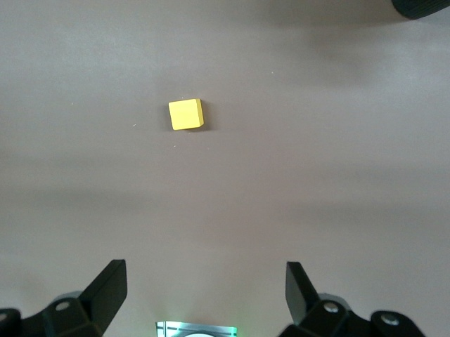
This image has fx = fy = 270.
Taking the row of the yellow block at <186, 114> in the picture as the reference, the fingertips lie below it.
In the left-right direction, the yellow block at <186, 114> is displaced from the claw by 56mm left.
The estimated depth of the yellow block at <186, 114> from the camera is 474mm.
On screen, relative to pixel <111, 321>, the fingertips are higher.
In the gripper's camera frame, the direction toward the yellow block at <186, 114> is up.
